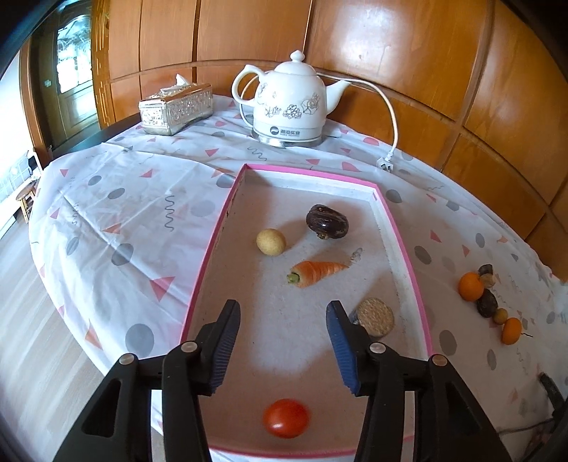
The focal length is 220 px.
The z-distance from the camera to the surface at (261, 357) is 14.7 centimeters.
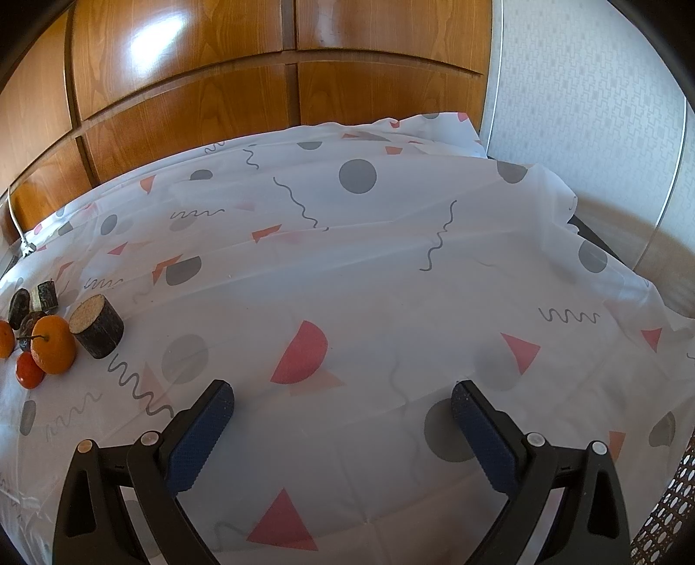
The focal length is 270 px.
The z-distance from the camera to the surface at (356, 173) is 20.0 centimeters.
